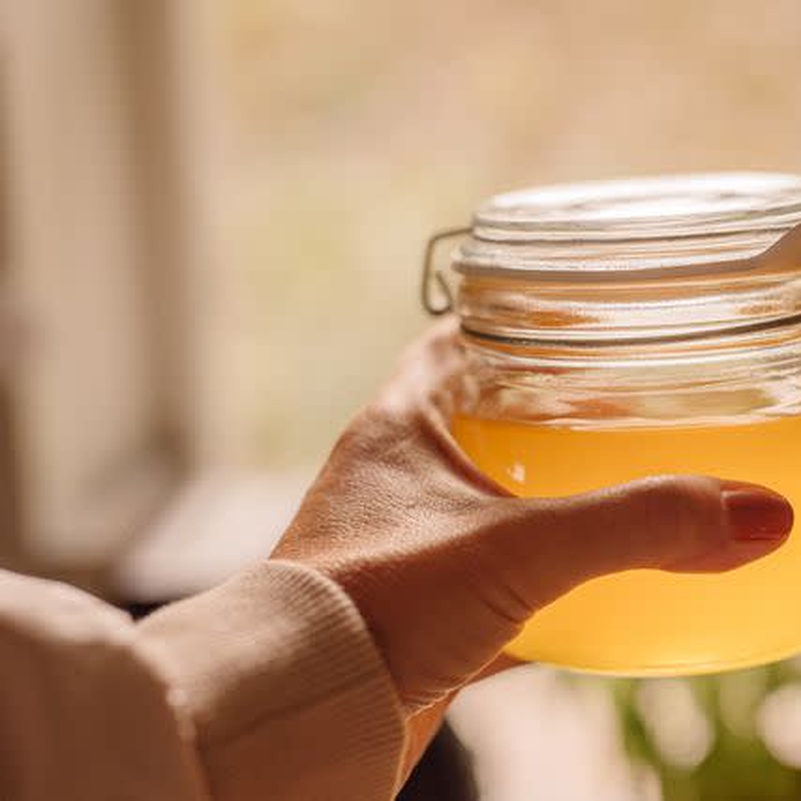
The depth of point (254, 612) is 44 cm.
The range from the camera to the glass jar at pixel (683, 394) is 48 cm.
The scene depth at the glass lid is 48 cm.
The distance from the camera to point (785, 376) comes out to 49 cm.
